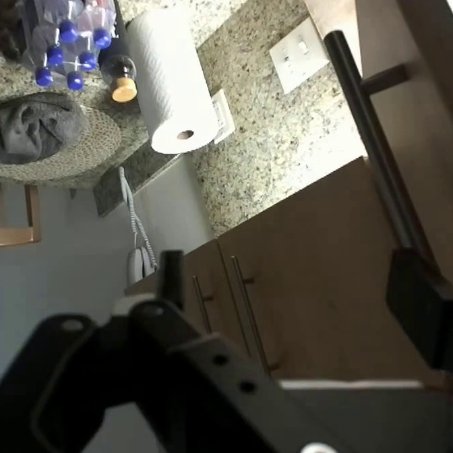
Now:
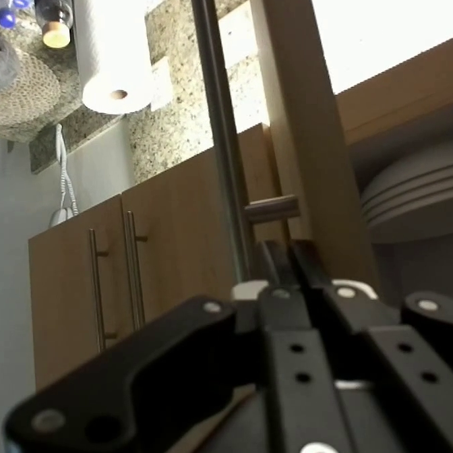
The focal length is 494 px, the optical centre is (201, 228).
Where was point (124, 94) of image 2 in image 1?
[190, 134]
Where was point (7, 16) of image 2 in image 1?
[75, 80]
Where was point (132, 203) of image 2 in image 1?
[231, 246]
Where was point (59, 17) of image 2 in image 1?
[124, 72]
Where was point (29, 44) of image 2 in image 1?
[92, 99]
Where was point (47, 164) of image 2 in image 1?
[113, 206]
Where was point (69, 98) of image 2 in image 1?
[129, 141]
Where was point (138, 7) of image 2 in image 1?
[192, 47]
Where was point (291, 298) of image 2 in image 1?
on the gripper
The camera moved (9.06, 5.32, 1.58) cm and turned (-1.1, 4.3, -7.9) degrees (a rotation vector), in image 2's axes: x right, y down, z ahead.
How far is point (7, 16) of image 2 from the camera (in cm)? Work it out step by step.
Match in image 1: (75, 80)
Lens distortion: small
Without the rotation = (75, 80) rotated by (1.1, -4.3, 7.9) degrees = (57, 47)
Shift in x = 57 − 7 = 50 px
Pixels from centre = 57 − 201 = -144 px
Depth = (focal length × move right − pixels from centre × move ahead) ÷ shift = (494 × 9.06 − (-144) × 1.58) ÷ 50 = (4475.64 − (-227.52)) ÷ 50 = 4703.16 ÷ 50 = 94.1 cm
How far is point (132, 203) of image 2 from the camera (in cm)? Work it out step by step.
Match in image 1: (231, 246)
Lens distortion: small
Without the rotation = (231, 246) rotated by (1.1, -4.3, 7.9) degrees = (192, 238)
Shift in x = 192 − 132 = 60 px
Pixels from centre = 192 − 201 = -9 px
Depth = (focal length × move right − pixels from centre × move ahead) ÷ shift = (494 × 9.06 − (-9) × 1.58) ÷ 60 = (4475.64 − (-14.22)) ÷ 60 = 4489.86 ÷ 60 = 74.8 cm
